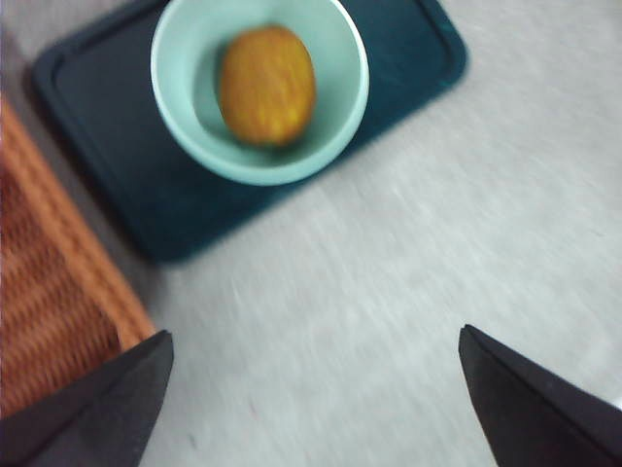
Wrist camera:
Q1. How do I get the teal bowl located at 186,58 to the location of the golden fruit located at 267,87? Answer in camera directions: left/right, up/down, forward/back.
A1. Right: 2 inches; down: 1 inch; back: 0 inches

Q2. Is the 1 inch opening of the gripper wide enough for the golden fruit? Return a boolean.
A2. False

